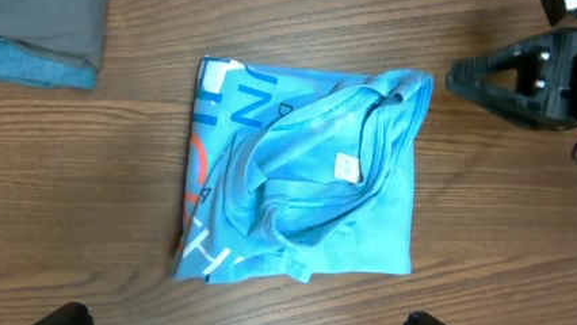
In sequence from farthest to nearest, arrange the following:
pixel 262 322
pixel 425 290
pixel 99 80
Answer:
pixel 425 290, pixel 262 322, pixel 99 80

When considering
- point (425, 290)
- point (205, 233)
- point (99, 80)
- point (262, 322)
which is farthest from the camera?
point (425, 290)

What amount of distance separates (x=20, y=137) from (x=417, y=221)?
0.40 meters

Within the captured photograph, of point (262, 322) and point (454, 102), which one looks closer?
point (262, 322)

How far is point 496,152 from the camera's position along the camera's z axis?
0.48m

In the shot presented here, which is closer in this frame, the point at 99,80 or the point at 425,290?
the point at 99,80

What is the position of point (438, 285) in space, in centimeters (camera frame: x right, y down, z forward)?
(15.6, 12.9, 47.3)

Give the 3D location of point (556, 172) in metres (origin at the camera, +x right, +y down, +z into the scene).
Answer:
(0.287, 0.011, 0.498)

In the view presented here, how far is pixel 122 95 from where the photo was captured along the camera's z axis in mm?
404

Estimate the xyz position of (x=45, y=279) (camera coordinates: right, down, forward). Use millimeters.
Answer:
(-229, 110, 393)

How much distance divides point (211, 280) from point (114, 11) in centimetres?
26.5

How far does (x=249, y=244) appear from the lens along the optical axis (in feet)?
1.22

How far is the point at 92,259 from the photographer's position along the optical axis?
0.40 meters

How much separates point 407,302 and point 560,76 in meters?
0.26

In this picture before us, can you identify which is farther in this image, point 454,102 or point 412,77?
point 454,102

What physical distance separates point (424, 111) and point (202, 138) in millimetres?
207

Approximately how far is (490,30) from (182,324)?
1.429ft

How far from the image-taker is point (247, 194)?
14.58 inches

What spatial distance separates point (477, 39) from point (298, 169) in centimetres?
24.2

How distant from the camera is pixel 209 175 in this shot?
1.236ft

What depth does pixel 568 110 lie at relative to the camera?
338mm

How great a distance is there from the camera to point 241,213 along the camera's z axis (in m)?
0.37

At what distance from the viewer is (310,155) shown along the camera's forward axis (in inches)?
15.83
